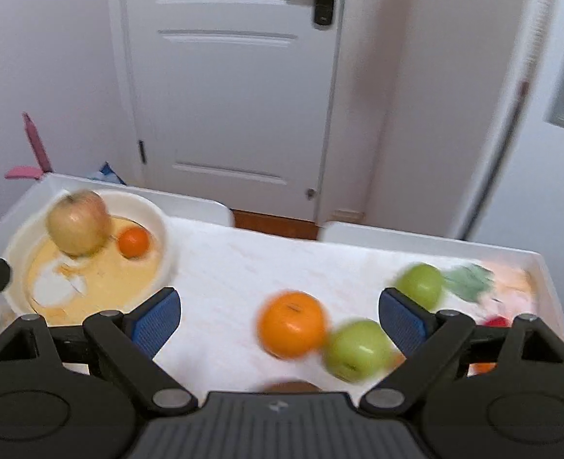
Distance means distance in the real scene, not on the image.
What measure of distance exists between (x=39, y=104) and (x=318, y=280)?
97.6cm

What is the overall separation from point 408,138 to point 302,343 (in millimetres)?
660

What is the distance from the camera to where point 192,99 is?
1.243m

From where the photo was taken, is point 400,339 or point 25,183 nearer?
point 400,339

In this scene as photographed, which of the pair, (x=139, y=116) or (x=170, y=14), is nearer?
(x=170, y=14)

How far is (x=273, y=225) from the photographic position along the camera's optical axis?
5.008 feet

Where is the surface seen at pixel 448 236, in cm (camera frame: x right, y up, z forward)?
(23.3, -1.1, 47.2)

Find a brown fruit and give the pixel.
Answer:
(289,386)

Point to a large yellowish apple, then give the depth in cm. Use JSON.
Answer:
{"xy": [79, 223], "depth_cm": 32.9}

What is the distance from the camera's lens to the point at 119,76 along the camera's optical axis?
3.933ft

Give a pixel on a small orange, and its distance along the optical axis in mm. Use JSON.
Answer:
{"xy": [134, 242], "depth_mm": 355}

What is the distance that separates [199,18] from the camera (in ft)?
3.389

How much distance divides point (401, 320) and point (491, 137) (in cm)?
34.0

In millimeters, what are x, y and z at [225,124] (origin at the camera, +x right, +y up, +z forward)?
(-209, 386, 1297)

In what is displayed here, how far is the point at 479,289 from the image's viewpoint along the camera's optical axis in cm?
36.7

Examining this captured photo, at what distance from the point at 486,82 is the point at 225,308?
395 mm

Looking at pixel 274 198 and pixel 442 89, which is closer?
pixel 442 89

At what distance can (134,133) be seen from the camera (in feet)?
4.521

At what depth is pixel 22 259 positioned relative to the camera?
33.5 centimetres

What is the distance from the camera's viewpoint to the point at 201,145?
138.0 cm
